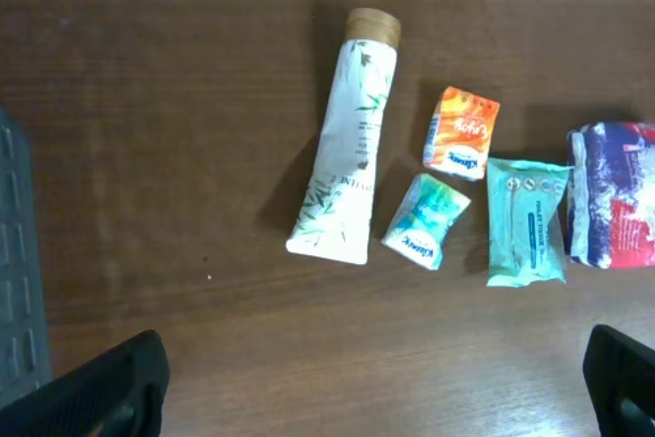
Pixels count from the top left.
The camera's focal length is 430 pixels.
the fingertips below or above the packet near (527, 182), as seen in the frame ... below
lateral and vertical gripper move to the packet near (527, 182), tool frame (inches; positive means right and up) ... 5, -3
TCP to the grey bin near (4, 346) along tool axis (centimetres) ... 13
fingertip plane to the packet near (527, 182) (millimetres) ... 284
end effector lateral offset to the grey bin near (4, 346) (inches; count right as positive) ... -9
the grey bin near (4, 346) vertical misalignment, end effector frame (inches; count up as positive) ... -5
